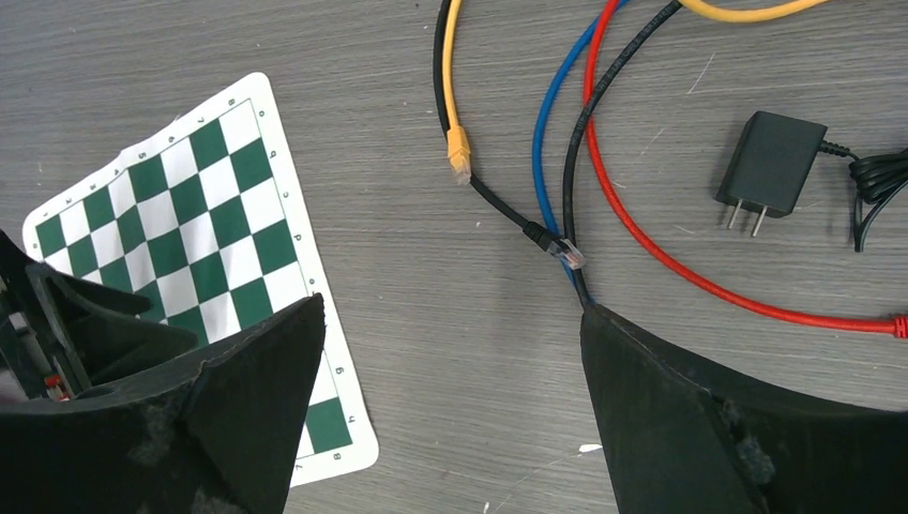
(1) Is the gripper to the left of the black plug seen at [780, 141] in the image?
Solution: Yes.
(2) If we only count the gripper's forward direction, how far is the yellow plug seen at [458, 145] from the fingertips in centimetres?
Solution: 17.4 centimeters.
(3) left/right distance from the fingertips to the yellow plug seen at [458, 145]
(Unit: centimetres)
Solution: Right 0.4 centimeters.
